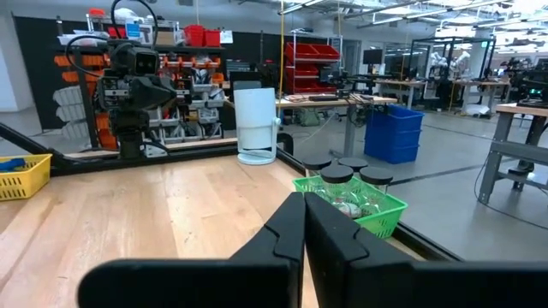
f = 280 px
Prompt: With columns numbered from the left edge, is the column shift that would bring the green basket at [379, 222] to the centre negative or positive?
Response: Negative.

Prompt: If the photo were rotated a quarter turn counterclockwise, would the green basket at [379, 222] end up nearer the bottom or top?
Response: Top.

